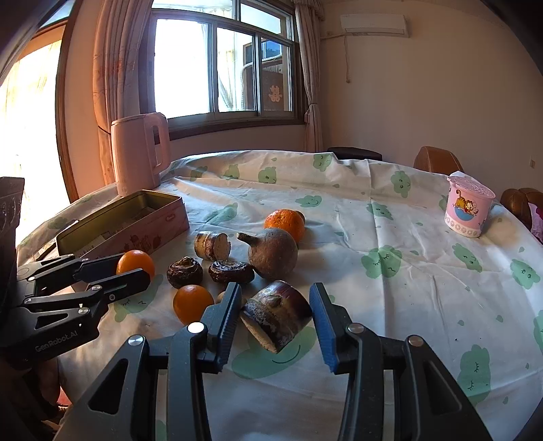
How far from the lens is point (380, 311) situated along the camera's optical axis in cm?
15.0

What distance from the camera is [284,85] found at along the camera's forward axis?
6.414 feet

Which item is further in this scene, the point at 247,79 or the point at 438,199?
the point at 247,79

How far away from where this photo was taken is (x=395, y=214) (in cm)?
31.0

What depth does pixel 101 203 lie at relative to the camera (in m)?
0.430

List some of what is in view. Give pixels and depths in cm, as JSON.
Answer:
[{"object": "purple-brown cut fruit chunk", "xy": [277, 314], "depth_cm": 9.7}]

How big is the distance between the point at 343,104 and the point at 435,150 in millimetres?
1475

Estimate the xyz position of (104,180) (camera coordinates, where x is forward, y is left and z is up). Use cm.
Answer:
(84.9, 94.6, 29.5)

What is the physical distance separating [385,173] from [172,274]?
417mm

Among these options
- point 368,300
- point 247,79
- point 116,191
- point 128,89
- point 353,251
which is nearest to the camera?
point 368,300

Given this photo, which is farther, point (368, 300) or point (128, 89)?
point (128, 89)

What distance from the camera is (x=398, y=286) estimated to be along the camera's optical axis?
0.175 meters

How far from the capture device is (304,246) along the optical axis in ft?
0.801

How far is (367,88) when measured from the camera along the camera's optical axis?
179.9 cm

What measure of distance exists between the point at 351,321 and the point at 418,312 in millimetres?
124

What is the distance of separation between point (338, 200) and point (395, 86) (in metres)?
2.349

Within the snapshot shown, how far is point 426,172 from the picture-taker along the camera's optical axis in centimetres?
35.9

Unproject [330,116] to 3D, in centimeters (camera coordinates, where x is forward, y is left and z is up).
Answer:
(225.9, -70.6, 147.6)
